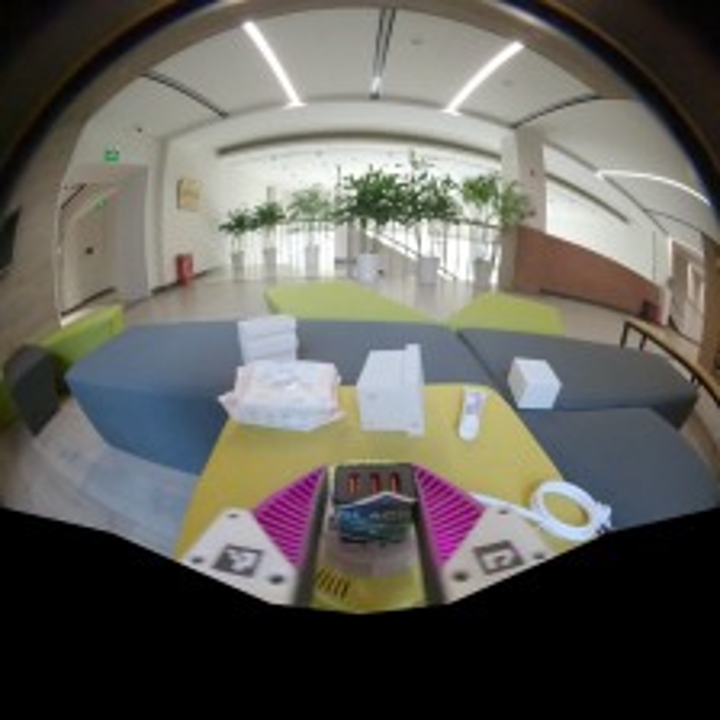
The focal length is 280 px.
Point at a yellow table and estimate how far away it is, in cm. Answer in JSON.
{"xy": [483, 458], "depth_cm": 28.8}
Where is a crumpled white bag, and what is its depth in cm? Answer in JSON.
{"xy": [281, 393], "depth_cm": 33.7}
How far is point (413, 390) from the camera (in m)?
0.30
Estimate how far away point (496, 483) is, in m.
0.25
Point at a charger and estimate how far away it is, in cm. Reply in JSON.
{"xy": [368, 506], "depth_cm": 13.3}
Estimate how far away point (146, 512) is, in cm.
51.4
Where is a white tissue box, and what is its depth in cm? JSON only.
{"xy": [390, 390], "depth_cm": 30.8}
